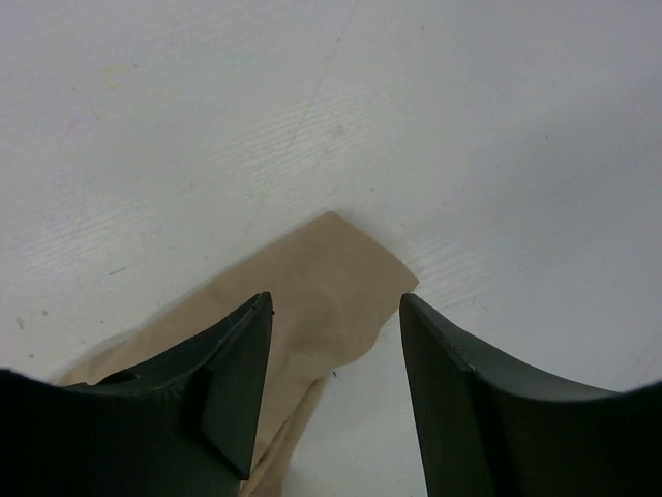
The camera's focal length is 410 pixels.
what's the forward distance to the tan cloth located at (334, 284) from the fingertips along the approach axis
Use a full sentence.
The approach-axis offset between the TCP and the tan cloth located at (334, 284) is 6.1 centimeters.
